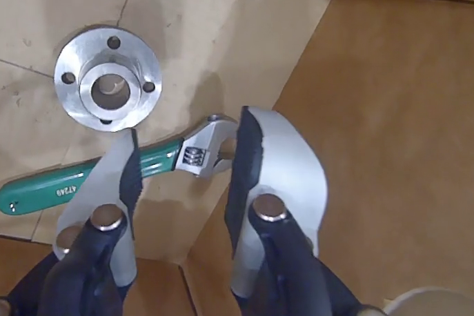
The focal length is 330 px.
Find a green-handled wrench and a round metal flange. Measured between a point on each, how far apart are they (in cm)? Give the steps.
Green-handled wrench: at (194, 152), depth ≈ 21.4 cm
Round metal flange: at (108, 76), depth ≈ 18.6 cm
Offset in the image plane ≈ 6.5 cm
Depth offset = 21.4 - 18.6 = 2.8 cm
Distance = √(offset in the image plane² + depth offset²) = √(6.5² + 2.8²) = 7.1 cm
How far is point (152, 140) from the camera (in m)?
0.21
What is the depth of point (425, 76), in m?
0.13
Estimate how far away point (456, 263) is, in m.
0.11
